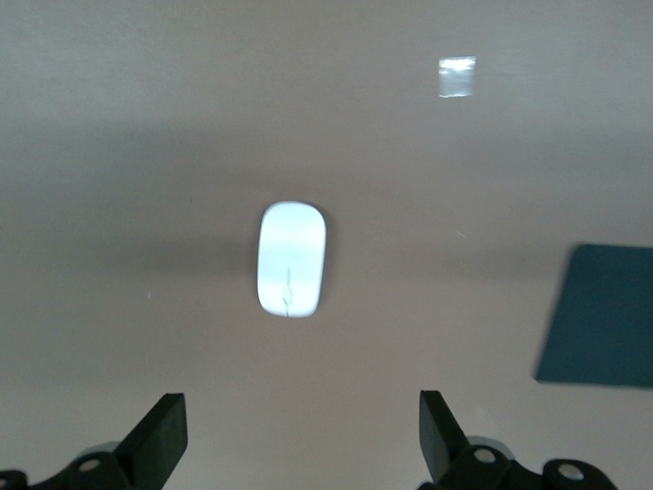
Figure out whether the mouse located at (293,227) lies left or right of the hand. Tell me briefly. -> Should be left.
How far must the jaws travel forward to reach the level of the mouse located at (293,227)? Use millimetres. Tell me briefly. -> 201 mm ahead.
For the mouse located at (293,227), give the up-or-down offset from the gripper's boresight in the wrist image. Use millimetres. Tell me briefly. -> Move 65 mm up.
